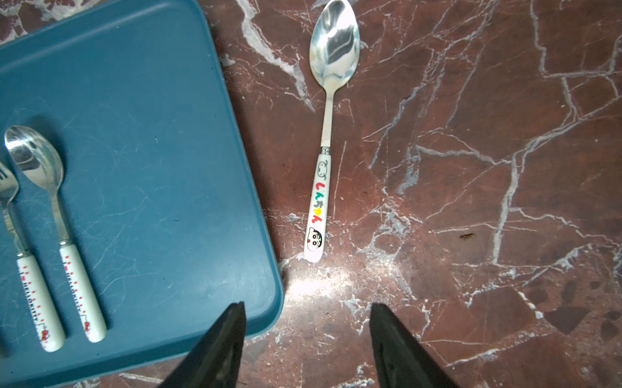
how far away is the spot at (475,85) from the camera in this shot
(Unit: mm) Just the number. 168
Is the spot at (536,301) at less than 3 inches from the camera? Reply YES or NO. NO.
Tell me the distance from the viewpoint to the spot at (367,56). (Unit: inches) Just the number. 6.8
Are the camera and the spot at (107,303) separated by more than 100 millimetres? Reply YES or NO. YES.
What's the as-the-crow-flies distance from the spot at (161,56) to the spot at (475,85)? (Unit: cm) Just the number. 25.0
